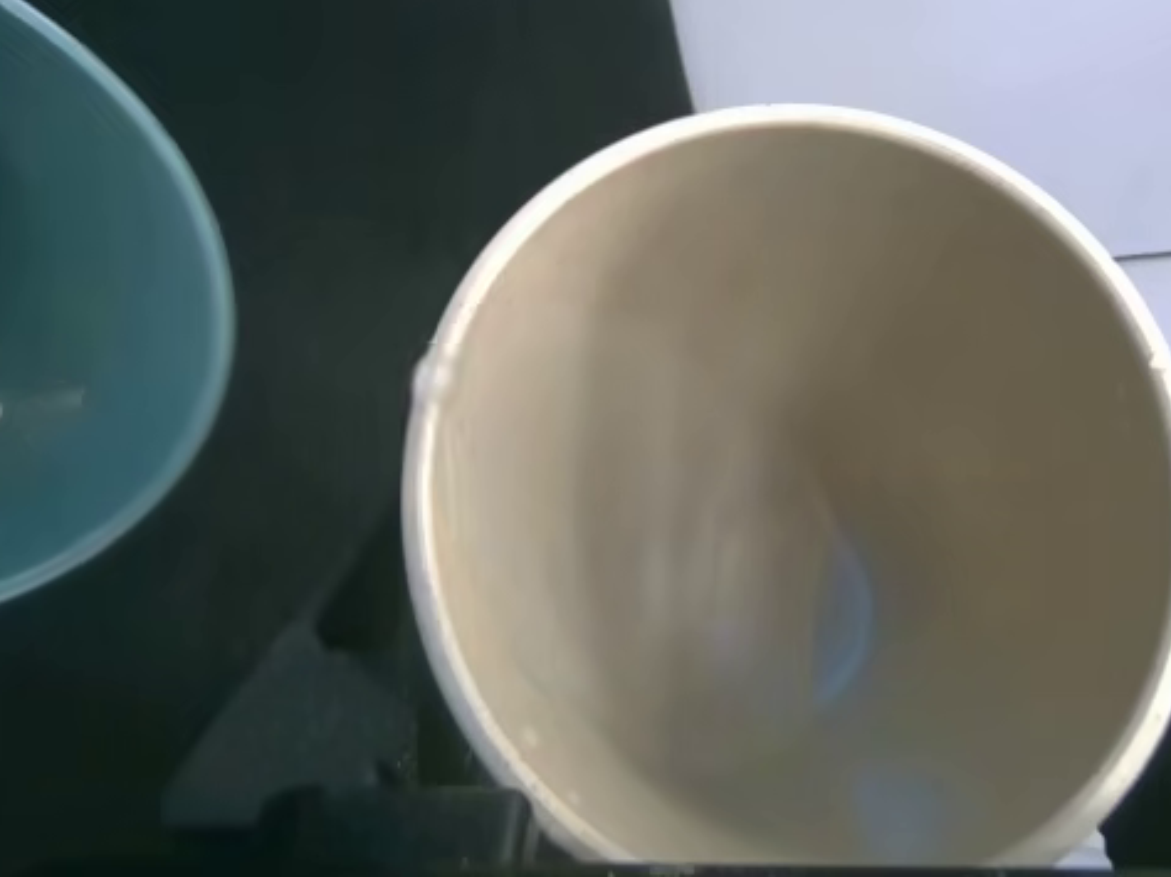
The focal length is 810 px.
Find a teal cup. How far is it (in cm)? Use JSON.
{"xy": [80, 324], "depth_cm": 12.4}
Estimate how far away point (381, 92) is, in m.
0.25
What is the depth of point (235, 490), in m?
0.21
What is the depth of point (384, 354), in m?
0.25
